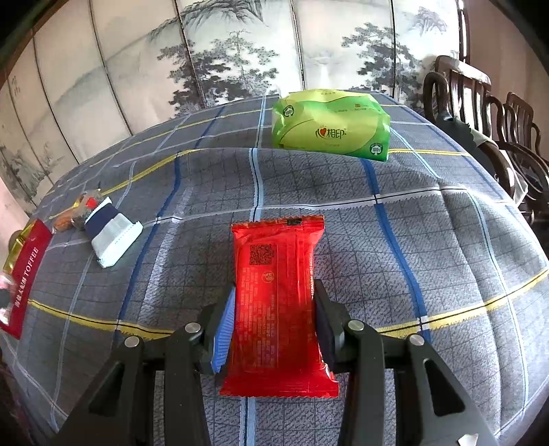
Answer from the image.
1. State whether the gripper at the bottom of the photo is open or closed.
The gripper's jaws are open, with one on each side of the red packet.
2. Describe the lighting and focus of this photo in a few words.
Soft indoor light, mostly sharp focus.
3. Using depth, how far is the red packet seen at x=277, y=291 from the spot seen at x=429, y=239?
Estimated: 128 mm.
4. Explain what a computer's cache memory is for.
Cache memory keeps frequently used data close to the processor so it can be reached faster than from main memory.
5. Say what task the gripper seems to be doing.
It seems to be picking up or putting down a shiny red packet on a cloth-covered table.
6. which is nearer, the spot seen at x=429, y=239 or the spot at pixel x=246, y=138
Pretty sure it's the spot seen at x=429, y=239.
